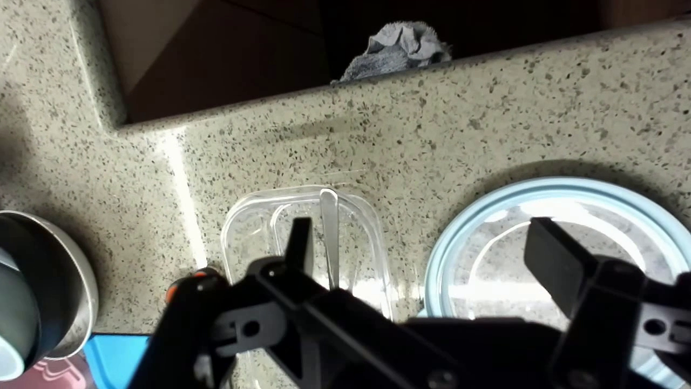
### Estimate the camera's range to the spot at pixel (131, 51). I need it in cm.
About 43.3 cm.

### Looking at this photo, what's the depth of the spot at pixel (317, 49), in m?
The camera is 1.010 m from the spot at pixel (317, 49).

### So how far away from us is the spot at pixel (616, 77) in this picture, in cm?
25.4 cm, roughly.

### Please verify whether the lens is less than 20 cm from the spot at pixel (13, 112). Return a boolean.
False

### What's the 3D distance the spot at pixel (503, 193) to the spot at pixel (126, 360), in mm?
It's about 456 mm.

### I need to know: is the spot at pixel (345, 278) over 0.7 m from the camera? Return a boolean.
False

